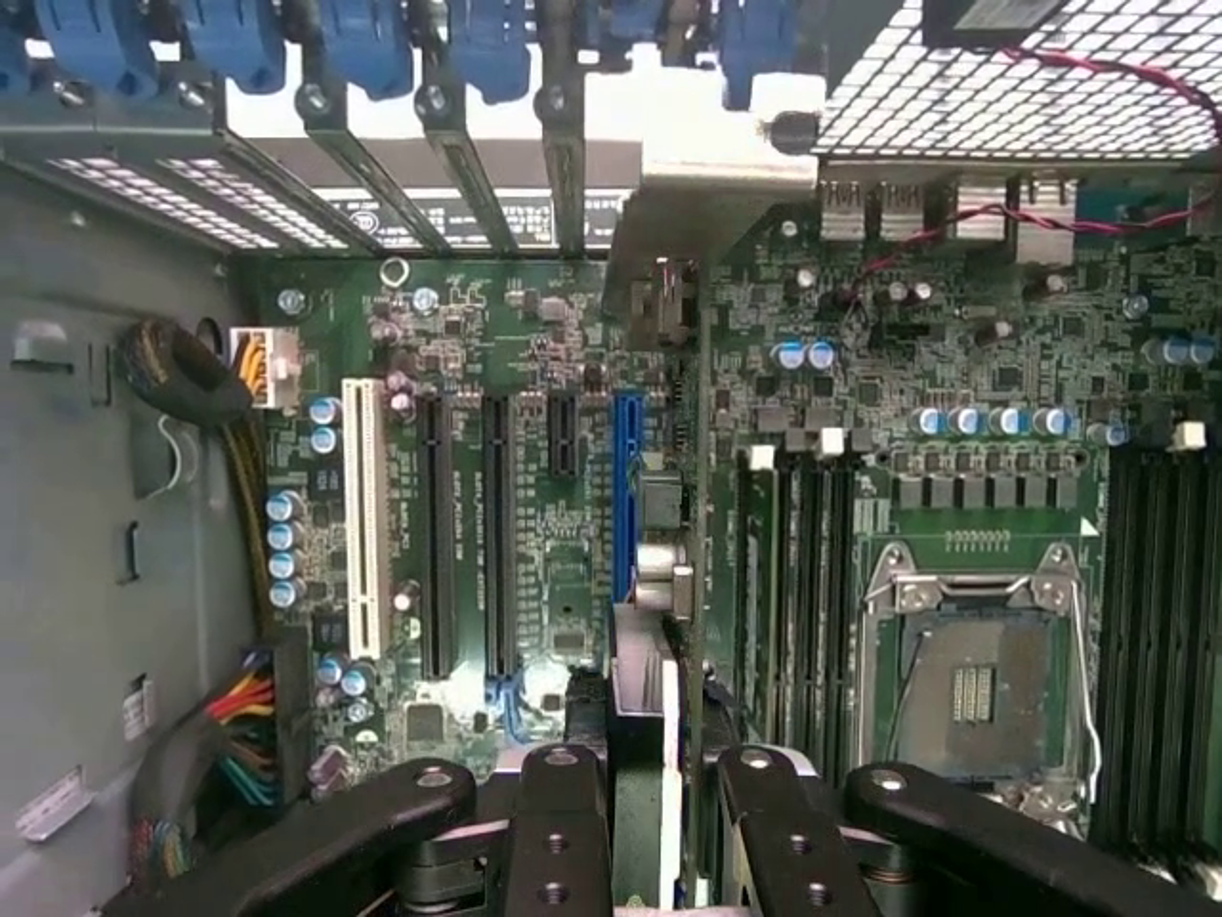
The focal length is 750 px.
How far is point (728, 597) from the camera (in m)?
0.24
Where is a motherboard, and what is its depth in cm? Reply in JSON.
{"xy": [493, 472], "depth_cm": 23.9}
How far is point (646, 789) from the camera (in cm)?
12.1
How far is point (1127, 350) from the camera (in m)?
0.24
